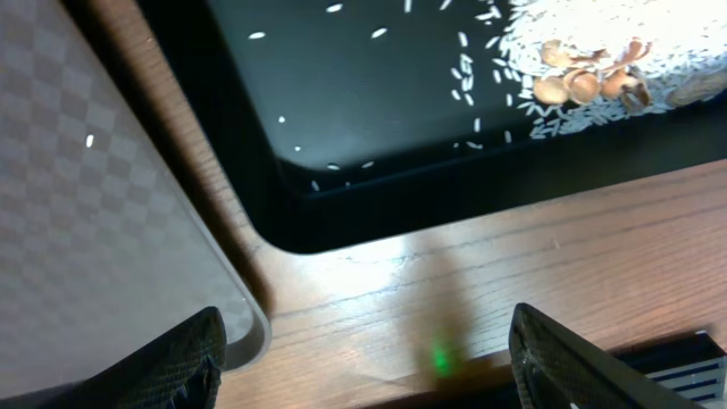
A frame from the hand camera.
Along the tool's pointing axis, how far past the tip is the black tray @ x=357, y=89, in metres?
Still 0.113 metres.
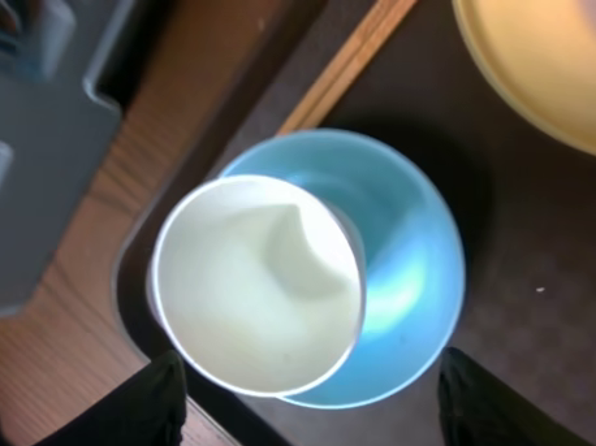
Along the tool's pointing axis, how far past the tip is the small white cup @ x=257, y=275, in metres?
Still 0.113 metres.
